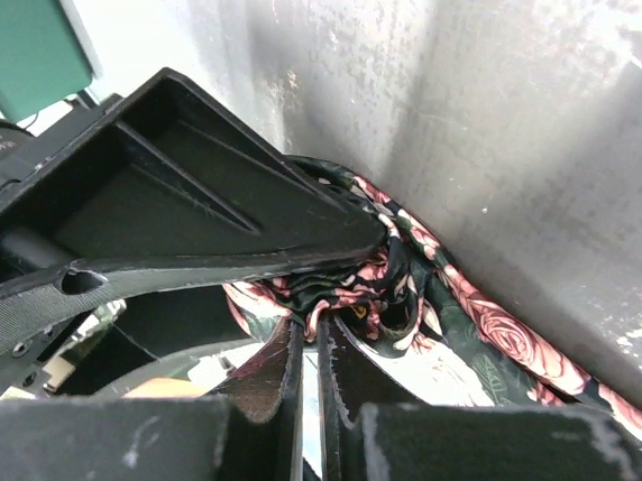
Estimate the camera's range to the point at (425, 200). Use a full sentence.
From where the picture was taken, the point at (425, 200) is about 114 mm away.
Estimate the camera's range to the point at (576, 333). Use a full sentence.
From where the picture was taken, the point at (576, 333) is about 95 mm away.
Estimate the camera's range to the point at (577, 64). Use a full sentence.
From where the picture was taken, the point at (577, 64) is about 66 mm away.
